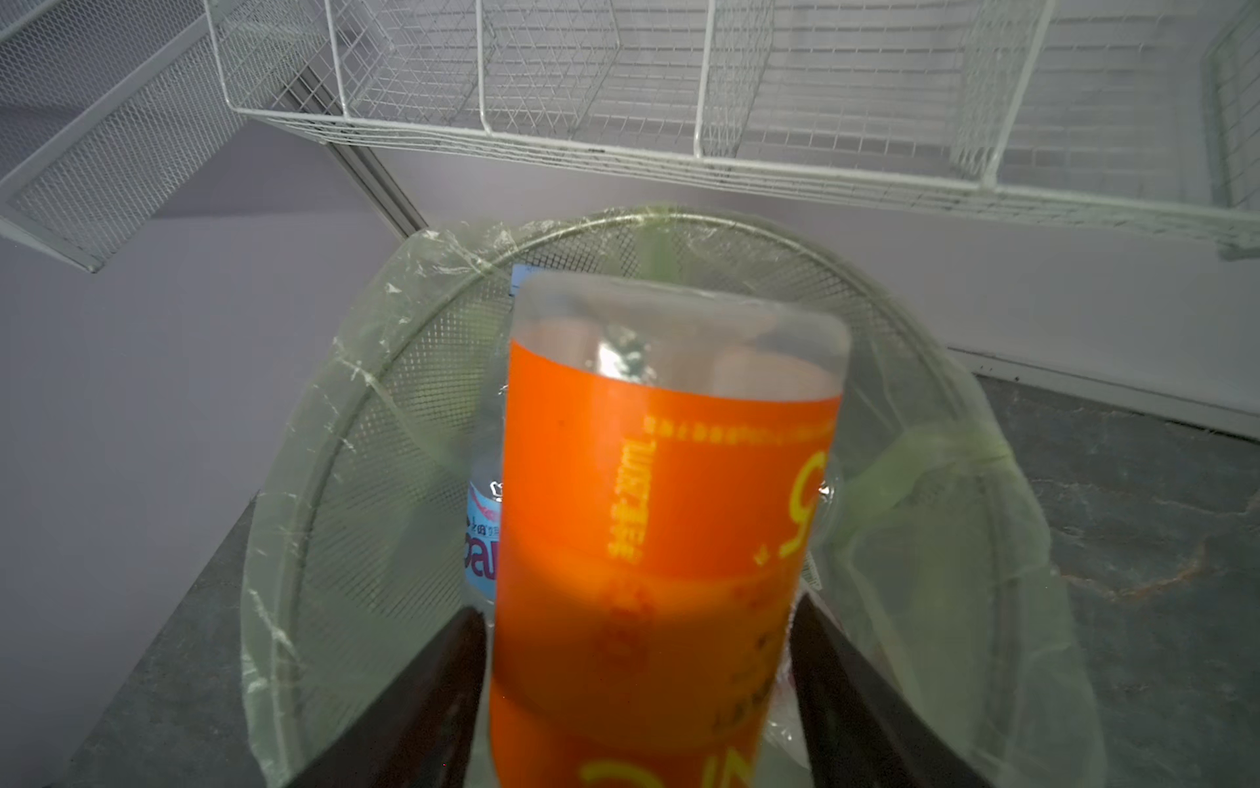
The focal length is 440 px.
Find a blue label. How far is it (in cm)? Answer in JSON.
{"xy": [483, 507], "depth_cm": 22.4}
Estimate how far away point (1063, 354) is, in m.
0.412
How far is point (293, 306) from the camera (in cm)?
56.9
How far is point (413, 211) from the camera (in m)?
0.672
